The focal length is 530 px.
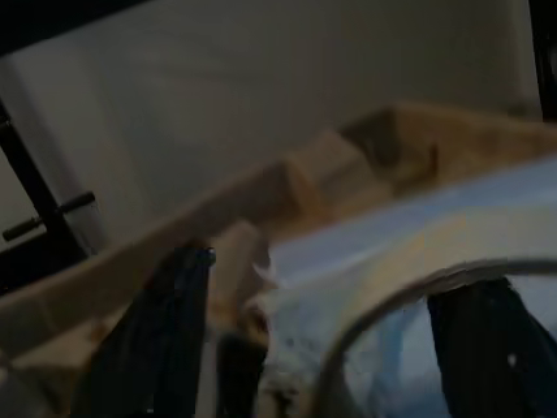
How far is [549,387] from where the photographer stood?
0.07 meters

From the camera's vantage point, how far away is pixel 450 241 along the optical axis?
8.8 centimetres

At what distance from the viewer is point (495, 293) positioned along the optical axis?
8.1cm

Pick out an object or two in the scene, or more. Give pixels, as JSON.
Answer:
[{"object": "ring", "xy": [388, 301]}]

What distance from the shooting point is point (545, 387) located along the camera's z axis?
71 mm

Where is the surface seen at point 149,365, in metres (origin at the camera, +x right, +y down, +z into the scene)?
(-0.017, 0.021, 0.072)

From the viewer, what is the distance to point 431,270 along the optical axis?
8.6cm

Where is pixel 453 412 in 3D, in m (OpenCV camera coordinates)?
(0.027, 0.032, 0.085)

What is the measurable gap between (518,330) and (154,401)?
0.170 feet

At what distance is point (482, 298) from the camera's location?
81 millimetres

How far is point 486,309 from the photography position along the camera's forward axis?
0.08 metres

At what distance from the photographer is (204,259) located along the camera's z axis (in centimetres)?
9.7
